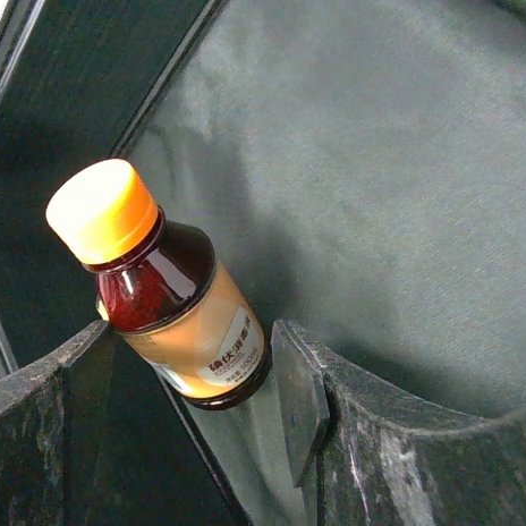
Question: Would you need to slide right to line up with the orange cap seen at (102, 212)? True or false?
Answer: false

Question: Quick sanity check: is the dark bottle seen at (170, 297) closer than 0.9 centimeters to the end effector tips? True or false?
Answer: false

